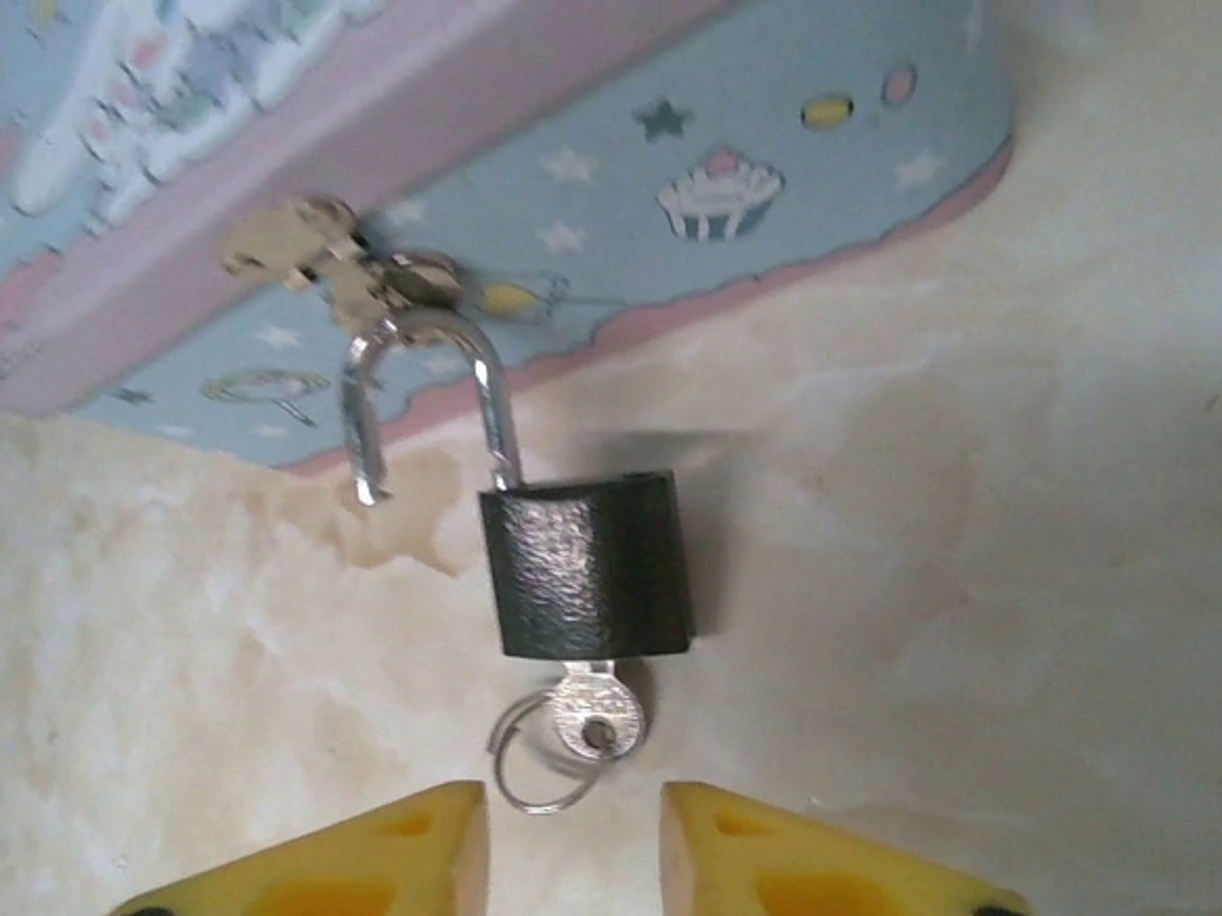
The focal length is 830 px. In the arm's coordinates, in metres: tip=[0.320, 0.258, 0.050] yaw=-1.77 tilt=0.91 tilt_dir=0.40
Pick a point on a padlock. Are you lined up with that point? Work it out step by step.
Padlock: pixel (590, 569)
Spot straight below the gripper: (734, 797)
Error right in the picture ≈ -0.013 m
Error up in the picture ≈ 0.034 m
Picture right, in the arm's axes = (cos(yaw), sin(yaw)) = (cos(-1.77), sin(-1.77)) = (-0.198, -0.980)
Picture up, in the arm's axes = (-sin(yaw), cos(yaw)) = (0.980, -0.198)
Move = error right * picture right + error up * picture up = -0.013 * (-0.198, -0.980) + 0.034 * (0.980, -0.198) = (0.036, 0.006) m
New position = tip + move = (0.320, 0.258) + (0.036, 0.006) = (0.356, 0.264) m
Distance to move = sqrt(0.036^2 + 0.006^2) = 0.036 m
Lined up (within 0.02 m)? 0.036 >= 0.02, so no
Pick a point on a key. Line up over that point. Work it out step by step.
Key: pixel (596, 720)
Spot straight below the gripper: (734, 797)
Error right in the picture ≈ -0.024 m
Error up in the picture ≈ 0.012 m
Picture right, in the arm's axes = (cos(yaw), sin(yaw)) = (cos(-1.77), sin(-1.77)) = (-0.198, -0.980)
Picture up, in the arm's axes = (-sin(yaw), cos(yaw)) = (0.980, -0.198)
Move = error right * picture right + error up * picture up = -0.024 * (-0.198, -0.980) + 0.012 * (0.980, -0.198) = (0.017, 0.021) m
New position = tip + move = (0.320, 0.258) + (0.017, 0.021) = (0.337, 0.279) m
Distance to move = sqrt(0.017^2 + 0.021^2) = 0.027 m
Already lined up (within 0.02 m)? 0.027 >= 0.02, so no
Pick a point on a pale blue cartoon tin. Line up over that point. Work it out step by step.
Pale blue cartoon tin: pixel (738, 147)
Spot straight below the gripper: (734, 797)
Error right in the picture ≈ 0.023 m
Error up in the picture ≈ 0.081 m
Picture right, in the arm's axes = (cos(yaw), sin(yaw)) = (cos(-1.77), sin(-1.77)) = (-0.198, -0.980)
Picture up, in the arm's axes = (-sin(yaw), cos(yaw)) = (0.980, -0.198)
Move = error right * picture right + error up * picture up = 0.023 * (-0.198, -0.980) + 0.081 * (0.980, -0.198) = (0.075, -0.039) m
New position = tip + move = (0.320, 0.258) + (0.075, -0.039) = (0.395, 0.219) m
Distance to move = sqrt(0.075^2 + (-0.039)^2) = 0.085 m
Already lined up (within 0.02 m)? 0.085 >= 0.02, so no
